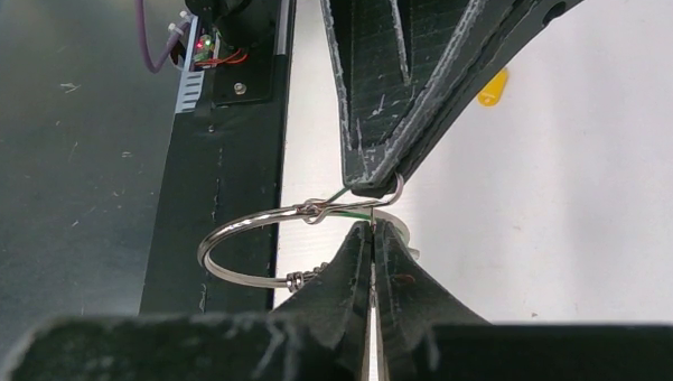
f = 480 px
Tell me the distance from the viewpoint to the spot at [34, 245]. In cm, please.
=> 54.2 centimetres
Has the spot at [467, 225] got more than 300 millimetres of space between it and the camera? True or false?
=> true
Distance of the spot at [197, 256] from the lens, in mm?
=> 464 millimetres
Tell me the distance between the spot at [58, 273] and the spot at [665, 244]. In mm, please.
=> 584 millimetres
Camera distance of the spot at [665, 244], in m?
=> 0.396 metres
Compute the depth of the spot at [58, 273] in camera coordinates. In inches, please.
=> 20.5 inches
